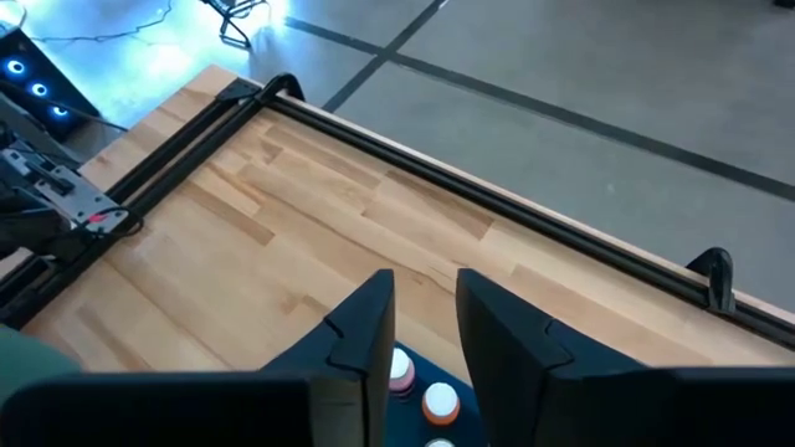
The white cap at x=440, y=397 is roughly 2.9 cm across.
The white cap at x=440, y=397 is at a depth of 34.6 cm.
